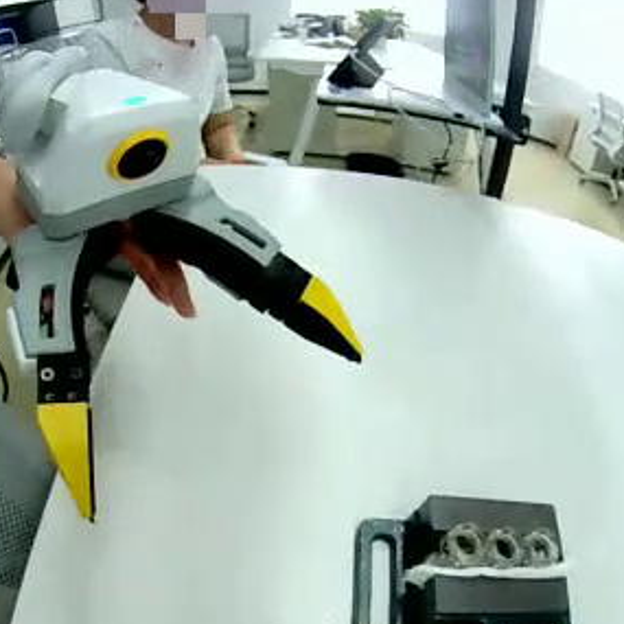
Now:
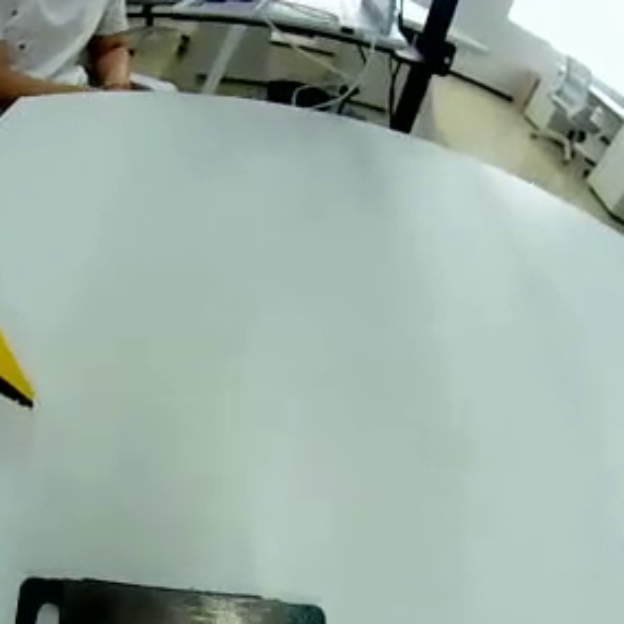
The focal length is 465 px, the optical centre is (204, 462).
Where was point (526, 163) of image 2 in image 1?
[581, 209]
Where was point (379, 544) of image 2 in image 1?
[575, 493]
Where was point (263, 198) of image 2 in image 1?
[436, 258]
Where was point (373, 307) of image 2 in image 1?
[532, 338]
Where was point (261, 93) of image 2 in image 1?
[341, 164]
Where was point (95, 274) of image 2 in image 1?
hidden
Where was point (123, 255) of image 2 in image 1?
[355, 297]
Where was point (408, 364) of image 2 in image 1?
[563, 377]
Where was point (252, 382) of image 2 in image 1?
[475, 388]
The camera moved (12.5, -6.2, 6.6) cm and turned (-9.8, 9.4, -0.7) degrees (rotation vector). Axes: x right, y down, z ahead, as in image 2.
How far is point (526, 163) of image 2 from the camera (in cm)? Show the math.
In image 1: (581, 209)
Lens distortion: too large to triangulate
Estimated depth ≈ 211.4 cm
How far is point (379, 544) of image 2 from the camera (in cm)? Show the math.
In image 1: (575, 493)
Lens distortion: too large to triangulate
Estimated depth ≈ 22.1 cm
